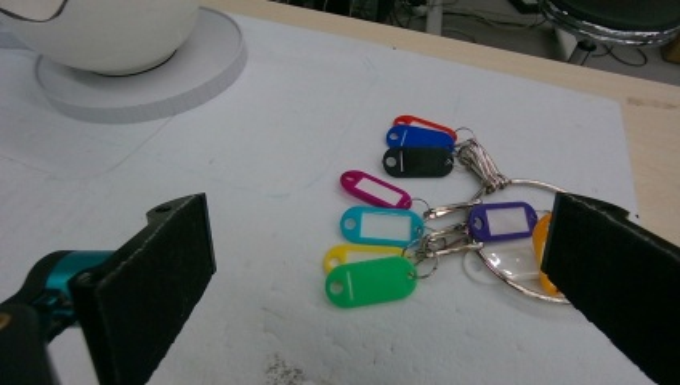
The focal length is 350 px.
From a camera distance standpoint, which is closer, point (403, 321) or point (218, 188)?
point (403, 321)

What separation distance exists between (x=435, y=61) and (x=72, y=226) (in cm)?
30.3

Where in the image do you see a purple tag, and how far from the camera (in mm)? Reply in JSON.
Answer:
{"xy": [502, 222], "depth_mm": 199}

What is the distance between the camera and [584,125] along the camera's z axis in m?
0.266

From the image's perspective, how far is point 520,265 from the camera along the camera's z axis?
190 mm

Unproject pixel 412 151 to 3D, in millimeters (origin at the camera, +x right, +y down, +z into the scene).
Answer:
(48, -27, 231)

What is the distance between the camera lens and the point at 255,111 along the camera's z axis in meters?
0.269

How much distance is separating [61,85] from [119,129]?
6.2cm

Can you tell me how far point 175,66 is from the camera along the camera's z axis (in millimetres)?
281

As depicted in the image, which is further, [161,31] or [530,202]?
[161,31]

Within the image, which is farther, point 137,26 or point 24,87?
point 24,87

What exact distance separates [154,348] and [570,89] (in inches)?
15.14

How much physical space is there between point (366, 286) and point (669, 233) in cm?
21.1

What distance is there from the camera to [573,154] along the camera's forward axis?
0.808ft

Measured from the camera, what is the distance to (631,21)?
743 mm

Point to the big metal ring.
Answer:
[512,241]

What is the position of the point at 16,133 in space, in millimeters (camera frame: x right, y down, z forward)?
(-232, -42, 249)

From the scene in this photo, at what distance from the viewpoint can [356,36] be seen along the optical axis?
372mm

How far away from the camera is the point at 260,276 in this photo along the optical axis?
0.185m
